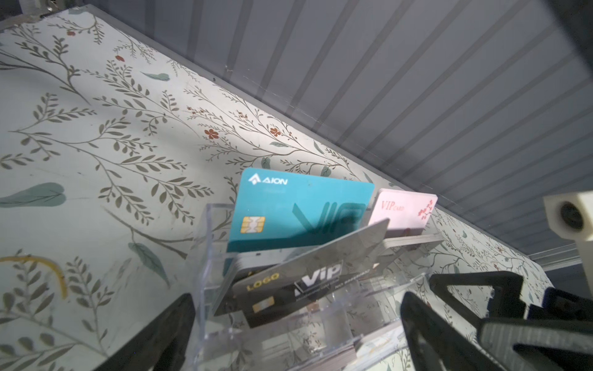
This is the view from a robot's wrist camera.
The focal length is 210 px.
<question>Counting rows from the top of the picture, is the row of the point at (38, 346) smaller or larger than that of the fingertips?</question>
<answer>The row number is larger for the point at (38, 346).</answer>
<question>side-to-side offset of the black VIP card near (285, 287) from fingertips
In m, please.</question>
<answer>0.005 m to the left or so.</answer>
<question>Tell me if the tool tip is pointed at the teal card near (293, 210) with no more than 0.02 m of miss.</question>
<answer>No</answer>
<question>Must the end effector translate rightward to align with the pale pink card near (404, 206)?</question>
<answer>Yes</answer>
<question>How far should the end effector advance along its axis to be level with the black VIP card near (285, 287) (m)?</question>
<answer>The black VIP card near (285, 287): 0.014 m.</answer>
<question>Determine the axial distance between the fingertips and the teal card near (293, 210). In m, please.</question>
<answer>About 0.024 m.</answer>
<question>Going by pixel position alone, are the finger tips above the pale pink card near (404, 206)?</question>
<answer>No.</answer>
